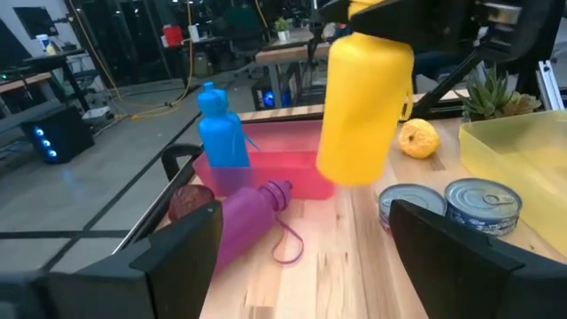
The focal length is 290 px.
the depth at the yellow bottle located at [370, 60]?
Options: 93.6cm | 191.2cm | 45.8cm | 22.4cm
22.4cm
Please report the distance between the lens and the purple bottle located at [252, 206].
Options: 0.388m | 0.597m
0.388m
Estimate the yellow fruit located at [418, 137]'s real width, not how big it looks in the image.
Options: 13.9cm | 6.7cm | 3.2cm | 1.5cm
6.7cm
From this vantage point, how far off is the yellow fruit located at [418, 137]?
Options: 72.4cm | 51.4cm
51.4cm
